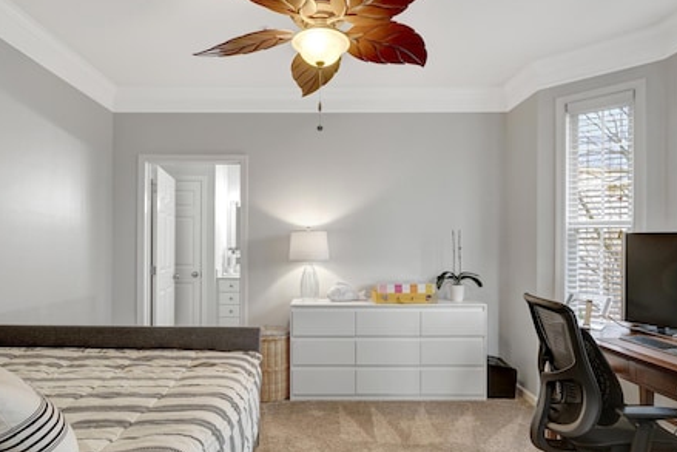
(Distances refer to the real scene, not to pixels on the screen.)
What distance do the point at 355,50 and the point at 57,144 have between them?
2287 mm

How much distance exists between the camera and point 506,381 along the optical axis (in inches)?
144

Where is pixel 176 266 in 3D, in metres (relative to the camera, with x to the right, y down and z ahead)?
(-1.92, 0.49, 5.44)

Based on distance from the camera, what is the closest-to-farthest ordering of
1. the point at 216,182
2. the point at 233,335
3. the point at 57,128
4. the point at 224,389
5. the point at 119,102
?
the point at 224,389, the point at 233,335, the point at 57,128, the point at 119,102, the point at 216,182

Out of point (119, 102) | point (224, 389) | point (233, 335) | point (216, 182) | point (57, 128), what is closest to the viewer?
point (224, 389)

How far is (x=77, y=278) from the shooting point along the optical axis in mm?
3486

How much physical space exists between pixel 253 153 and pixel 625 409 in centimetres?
334

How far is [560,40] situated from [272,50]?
1.96 metres

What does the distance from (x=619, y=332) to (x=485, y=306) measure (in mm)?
1117

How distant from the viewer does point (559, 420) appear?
1.95 metres

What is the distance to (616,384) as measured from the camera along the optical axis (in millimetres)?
1865

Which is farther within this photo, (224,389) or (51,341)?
(51,341)

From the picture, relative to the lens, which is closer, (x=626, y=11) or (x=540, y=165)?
(x=626, y=11)

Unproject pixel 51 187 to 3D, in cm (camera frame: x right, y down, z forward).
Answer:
(-197, -26, 317)

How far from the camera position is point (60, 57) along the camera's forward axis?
3.28m

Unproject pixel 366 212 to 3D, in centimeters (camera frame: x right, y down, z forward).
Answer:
(24, -11, 417)

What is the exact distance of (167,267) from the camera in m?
4.63

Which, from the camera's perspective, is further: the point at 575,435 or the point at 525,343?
the point at 525,343

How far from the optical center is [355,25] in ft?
7.04

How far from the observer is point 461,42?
3.27 m

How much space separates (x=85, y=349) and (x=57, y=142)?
5.22 ft

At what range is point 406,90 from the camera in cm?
413

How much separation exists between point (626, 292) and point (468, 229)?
1.54 metres
